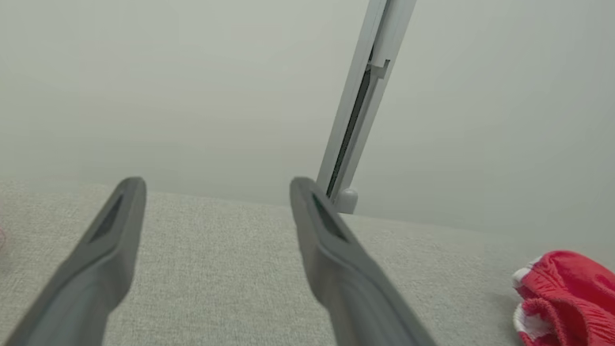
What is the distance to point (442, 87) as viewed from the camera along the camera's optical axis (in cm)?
77.5

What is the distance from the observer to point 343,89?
0.72 m

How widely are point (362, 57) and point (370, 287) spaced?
26.53 inches

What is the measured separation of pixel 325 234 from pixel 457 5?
737 millimetres

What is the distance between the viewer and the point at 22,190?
33.5cm

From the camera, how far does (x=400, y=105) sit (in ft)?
2.54

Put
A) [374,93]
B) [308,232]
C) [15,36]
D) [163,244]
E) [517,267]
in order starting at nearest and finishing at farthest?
[308,232]
[163,244]
[517,267]
[15,36]
[374,93]

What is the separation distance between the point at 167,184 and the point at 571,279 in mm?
599

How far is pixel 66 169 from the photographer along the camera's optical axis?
0.65 m

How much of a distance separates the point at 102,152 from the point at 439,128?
2.112 ft

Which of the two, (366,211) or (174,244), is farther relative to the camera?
(366,211)

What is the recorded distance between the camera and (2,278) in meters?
0.23

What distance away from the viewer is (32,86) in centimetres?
57.1

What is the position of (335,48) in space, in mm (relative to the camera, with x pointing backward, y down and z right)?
(-684, -214, 46)

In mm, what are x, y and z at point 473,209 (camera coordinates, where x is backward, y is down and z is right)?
(-921, 78, 352)

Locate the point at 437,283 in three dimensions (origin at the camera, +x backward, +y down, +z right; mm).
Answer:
(-369, 97, 111)

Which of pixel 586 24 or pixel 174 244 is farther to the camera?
pixel 586 24

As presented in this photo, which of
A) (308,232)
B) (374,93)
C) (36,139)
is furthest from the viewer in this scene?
(374,93)

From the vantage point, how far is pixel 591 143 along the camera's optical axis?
2.966 ft

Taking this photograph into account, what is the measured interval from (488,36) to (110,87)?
672mm

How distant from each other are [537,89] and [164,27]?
70.2cm

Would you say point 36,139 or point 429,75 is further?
point 429,75

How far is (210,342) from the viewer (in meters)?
0.24
